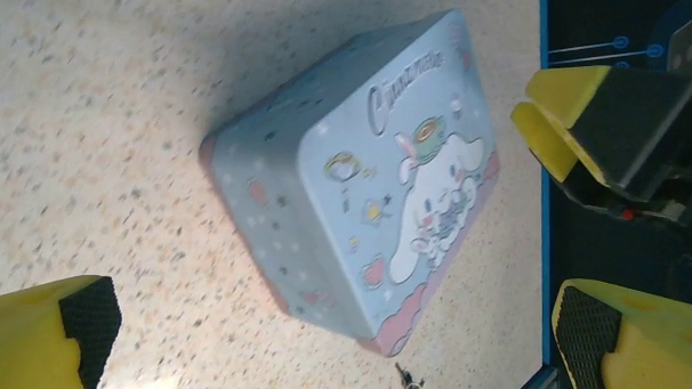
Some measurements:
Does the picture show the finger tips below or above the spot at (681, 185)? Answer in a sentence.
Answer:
The finger tips appear below the spot at (681, 185) in the picture.
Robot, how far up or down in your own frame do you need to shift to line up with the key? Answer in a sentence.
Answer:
Jog 272 millimeters down.
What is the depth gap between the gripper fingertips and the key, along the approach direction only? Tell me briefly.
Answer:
Approximately 162 millimeters.
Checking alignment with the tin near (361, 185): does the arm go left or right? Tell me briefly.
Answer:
Right!
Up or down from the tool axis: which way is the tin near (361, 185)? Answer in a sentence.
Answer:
Shift down.
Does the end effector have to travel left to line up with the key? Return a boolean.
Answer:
False
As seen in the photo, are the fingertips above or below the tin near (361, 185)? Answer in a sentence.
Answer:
In the photo, the fingertips are below the tin near (361, 185).
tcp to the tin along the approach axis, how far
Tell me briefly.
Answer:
Estimated 103 millimeters.
